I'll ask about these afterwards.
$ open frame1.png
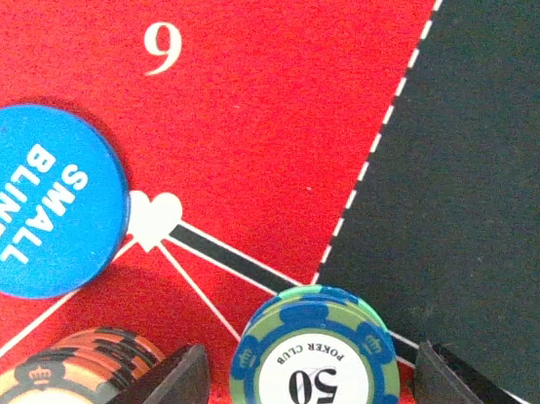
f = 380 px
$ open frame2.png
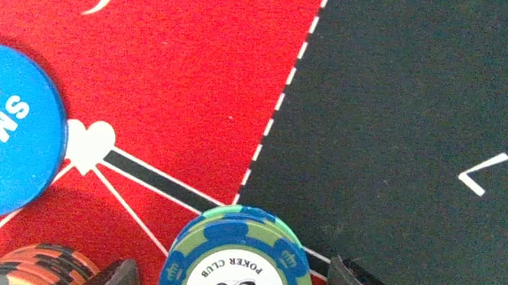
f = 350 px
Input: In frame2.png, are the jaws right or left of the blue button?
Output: right
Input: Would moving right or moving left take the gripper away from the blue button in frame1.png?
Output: right
